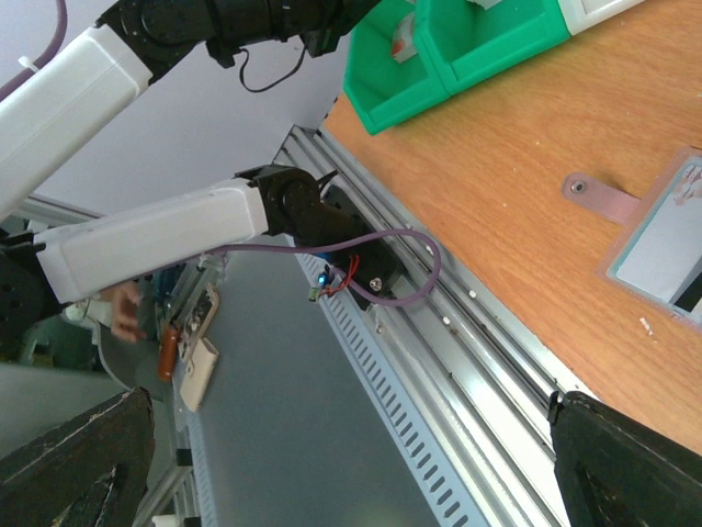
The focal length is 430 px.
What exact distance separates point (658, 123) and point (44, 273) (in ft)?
1.59

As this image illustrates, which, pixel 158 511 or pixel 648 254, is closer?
pixel 648 254

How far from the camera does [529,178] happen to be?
37.9 cm

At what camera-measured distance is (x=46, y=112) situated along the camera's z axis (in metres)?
0.33

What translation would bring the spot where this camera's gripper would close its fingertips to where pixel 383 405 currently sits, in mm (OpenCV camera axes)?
(35, 112, 338)

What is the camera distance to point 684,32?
0.31 metres

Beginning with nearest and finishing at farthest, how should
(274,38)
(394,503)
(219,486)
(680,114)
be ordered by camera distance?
(680,114), (394,503), (274,38), (219,486)

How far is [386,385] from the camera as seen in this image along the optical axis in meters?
0.44

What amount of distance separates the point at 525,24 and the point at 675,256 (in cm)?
22.9

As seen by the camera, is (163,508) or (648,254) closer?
(648,254)

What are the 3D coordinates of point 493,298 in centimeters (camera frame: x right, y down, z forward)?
(12.7, 3.3, 37.7)

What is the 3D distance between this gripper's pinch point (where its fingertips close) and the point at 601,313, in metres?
0.28

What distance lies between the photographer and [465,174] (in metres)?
0.44

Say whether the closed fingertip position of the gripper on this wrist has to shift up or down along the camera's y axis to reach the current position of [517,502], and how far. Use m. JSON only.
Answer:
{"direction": "down", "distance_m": 0.143}

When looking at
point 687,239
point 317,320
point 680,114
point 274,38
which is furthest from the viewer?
point 317,320

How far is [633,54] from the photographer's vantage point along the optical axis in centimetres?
33.7

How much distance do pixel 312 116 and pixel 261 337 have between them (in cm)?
39.2

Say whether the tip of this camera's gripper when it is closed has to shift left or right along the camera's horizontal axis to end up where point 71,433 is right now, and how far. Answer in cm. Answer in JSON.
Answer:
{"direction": "left", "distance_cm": 4.7}

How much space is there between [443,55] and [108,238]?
1.171 feet

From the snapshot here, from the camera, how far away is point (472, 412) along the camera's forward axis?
35.9 centimetres

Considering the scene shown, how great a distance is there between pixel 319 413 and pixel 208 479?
279mm

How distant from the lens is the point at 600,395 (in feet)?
0.96

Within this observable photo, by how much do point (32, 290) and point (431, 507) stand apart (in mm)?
371

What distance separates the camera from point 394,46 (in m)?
0.56

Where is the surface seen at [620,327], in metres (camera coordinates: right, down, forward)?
(0.187, 0.046, 0.294)

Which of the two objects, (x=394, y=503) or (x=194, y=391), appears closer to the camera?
(x=394, y=503)

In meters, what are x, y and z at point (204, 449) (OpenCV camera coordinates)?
(-0.229, 0.303, 0.686)
